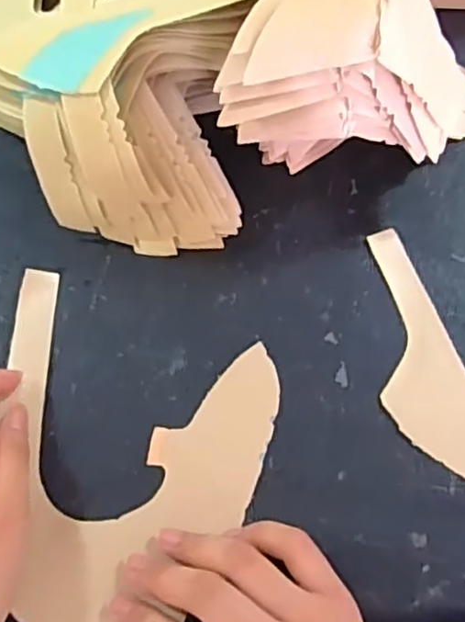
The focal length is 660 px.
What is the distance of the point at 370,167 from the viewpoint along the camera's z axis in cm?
41.2

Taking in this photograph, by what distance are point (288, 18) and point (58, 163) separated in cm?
14.4

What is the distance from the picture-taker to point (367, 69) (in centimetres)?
30.4

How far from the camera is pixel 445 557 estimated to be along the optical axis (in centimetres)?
32.0

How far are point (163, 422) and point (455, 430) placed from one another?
152mm

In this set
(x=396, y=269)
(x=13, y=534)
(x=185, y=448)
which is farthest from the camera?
(x=396, y=269)

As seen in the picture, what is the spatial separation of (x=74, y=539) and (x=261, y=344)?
0.432ft

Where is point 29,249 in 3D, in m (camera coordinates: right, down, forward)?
(-0.117, -0.037, 0.395)

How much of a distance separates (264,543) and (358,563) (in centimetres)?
5.1

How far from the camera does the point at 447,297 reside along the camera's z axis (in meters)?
0.375

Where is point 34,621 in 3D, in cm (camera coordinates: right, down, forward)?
(-8.7, 13.7, 31.5)

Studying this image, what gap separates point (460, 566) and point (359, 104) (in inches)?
9.14

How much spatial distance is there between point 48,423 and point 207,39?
218mm

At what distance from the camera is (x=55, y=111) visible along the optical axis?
0.341 metres

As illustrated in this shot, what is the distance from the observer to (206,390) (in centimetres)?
35.9

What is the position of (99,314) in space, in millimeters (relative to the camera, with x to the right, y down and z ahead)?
(-73, 1, 378)

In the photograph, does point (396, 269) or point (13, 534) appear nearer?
point (13, 534)

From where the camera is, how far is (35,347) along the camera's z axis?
366 millimetres

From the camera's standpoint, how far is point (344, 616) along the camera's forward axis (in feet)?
0.977

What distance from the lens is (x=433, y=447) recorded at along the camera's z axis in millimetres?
341

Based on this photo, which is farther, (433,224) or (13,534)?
(433,224)

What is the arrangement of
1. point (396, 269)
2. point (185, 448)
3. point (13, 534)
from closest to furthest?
point (13, 534), point (185, 448), point (396, 269)

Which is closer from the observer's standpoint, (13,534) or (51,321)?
(13,534)
